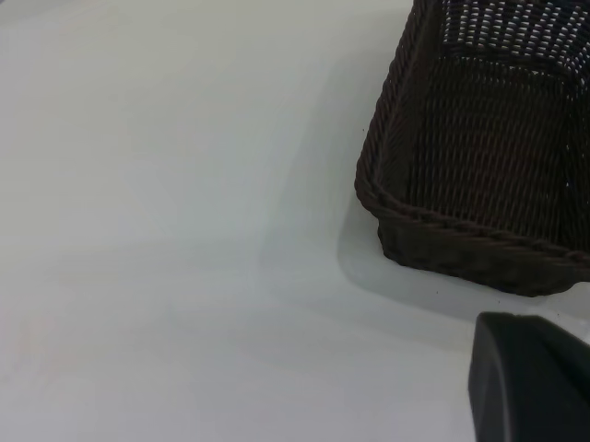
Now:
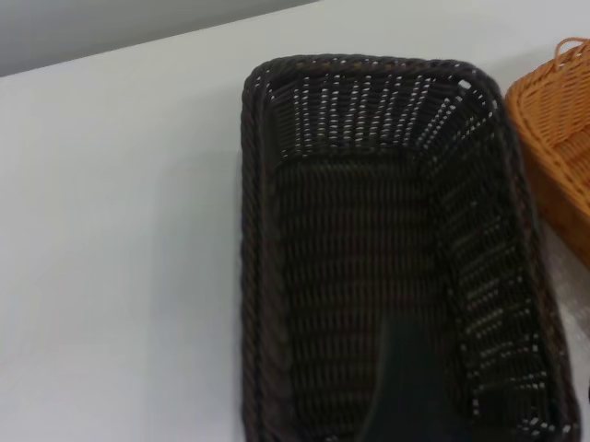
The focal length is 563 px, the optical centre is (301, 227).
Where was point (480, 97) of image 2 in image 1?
out of view
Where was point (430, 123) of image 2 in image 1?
[585, 48]
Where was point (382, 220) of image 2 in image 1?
[518, 115]
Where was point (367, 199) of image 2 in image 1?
[509, 97]
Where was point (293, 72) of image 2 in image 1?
out of view
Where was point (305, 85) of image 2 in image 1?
out of view
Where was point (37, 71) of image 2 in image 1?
out of view
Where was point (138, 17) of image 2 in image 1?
out of view
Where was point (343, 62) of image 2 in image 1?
out of view
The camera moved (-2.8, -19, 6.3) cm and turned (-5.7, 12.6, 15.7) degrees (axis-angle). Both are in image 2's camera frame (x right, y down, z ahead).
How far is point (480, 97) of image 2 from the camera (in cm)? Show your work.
Same point in image 1: out of view, so can't triangulate
Depth by eye ≈ 45.8 cm
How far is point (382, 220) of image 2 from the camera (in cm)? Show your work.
Same point in image 1: (518, 115)
Lens distortion: small
Without the rotation = (518, 115) rotated by (5.7, -12.6, -15.7) degrees = (346, 26)
Disparity in y = 26 - 220 = -194 px
Pixels from centre = 26 - 227 = -201 px
Depth = (focal length × move down - pixels from centre × move ahead) / disparity = (563 × (-19) - (-201) × 6.3) / (-194) = (-10697 - (-1266.3)) / (-194) = -9430.7 / (-194) = 48.6 cm
